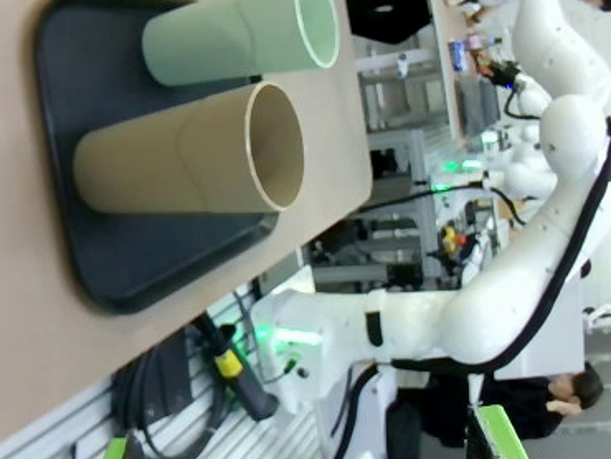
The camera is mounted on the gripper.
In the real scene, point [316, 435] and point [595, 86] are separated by 32.4 in, point to point.
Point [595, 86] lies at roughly 34.0 in from the camera.
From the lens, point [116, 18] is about 18.8 in away.
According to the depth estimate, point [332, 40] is 19.9 in from the camera.
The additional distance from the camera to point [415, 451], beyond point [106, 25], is 79.0 in.
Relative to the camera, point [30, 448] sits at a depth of 21.0 in.
